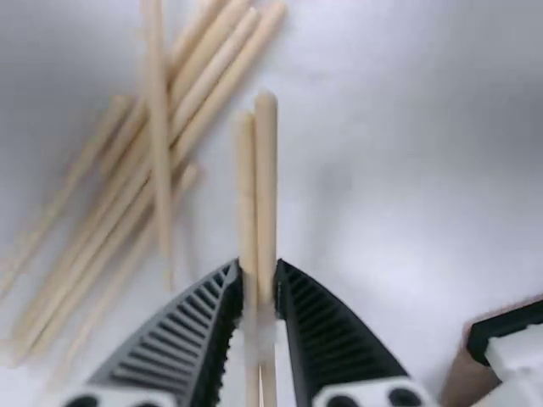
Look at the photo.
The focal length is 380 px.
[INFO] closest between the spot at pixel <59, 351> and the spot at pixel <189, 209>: the spot at pixel <189, 209>
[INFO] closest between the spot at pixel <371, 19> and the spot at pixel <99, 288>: the spot at pixel <371, 19>
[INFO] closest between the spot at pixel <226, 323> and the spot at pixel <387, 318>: the spot at pixel <226, 323>
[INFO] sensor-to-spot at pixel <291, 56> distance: 14 centimetres
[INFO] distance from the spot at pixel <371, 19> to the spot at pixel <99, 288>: 17 centimetres
